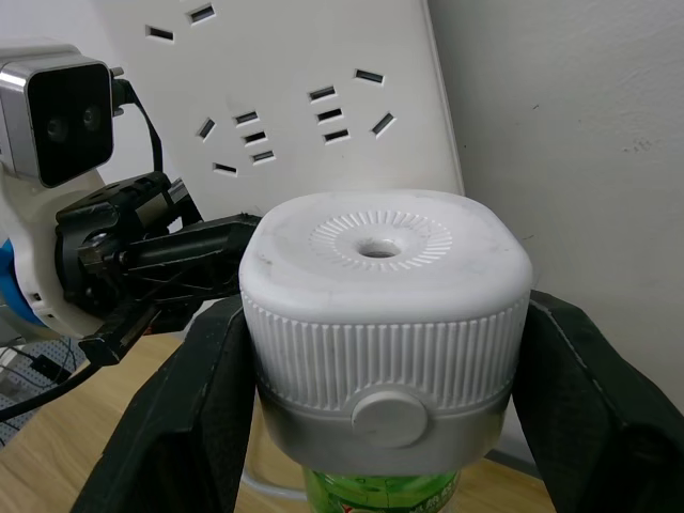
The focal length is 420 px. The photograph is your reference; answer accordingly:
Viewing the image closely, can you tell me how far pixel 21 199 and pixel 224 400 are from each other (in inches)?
4.47

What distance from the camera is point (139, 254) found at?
13.3cm

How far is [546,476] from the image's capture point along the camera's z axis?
0.238 feet

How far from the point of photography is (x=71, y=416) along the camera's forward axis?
1.468 feet

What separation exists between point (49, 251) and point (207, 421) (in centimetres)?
11.3

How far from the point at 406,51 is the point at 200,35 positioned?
0.050m

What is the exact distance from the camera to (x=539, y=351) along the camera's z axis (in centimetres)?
7.8

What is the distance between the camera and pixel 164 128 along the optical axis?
11.9 centimetres

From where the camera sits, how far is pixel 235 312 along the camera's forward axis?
0.081 m

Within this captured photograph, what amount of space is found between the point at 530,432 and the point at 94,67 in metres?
0.157

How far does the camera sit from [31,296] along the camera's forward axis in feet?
0.451

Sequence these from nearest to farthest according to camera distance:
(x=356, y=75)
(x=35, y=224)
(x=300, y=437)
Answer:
(x=300, y=437) → (x=356, y=75) → (x=35, y=224)

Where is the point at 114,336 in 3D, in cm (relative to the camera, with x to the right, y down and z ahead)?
(-7.1, 2.5, 12.6)

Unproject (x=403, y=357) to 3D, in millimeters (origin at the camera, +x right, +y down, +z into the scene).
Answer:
(9, 17, 67)

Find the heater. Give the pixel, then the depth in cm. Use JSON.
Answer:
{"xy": [385, 310], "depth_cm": 6.5}

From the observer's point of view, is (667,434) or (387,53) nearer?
(667,434)

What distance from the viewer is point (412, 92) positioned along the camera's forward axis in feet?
0.336

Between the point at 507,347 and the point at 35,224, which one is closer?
the point at 507,347
